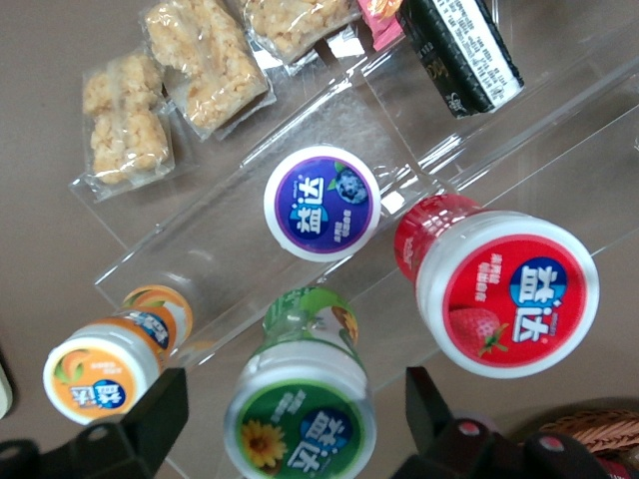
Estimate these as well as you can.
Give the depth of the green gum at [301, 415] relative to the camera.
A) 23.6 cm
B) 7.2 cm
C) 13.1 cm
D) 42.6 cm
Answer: C)
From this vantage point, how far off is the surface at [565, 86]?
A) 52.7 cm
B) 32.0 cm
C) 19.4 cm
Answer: B)
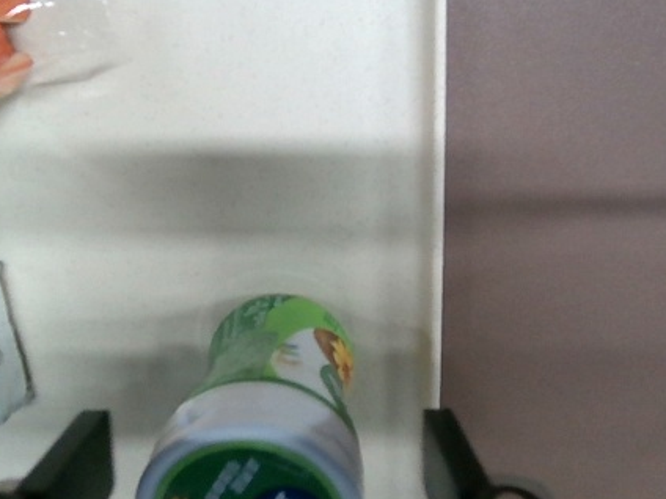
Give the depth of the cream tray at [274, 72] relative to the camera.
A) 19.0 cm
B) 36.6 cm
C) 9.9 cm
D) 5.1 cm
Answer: A)
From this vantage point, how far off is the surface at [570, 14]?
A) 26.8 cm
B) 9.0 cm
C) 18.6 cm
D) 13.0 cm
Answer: C)
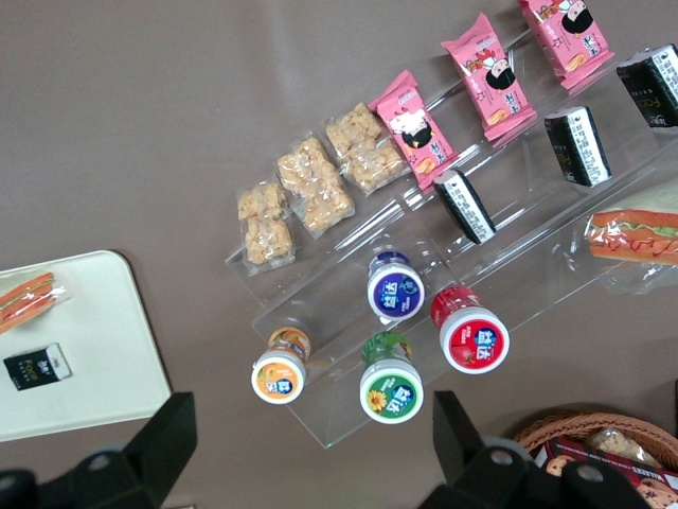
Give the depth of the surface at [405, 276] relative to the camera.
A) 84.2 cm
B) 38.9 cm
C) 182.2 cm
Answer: B)
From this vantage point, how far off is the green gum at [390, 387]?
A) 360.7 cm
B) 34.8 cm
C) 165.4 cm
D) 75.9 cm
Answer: B)
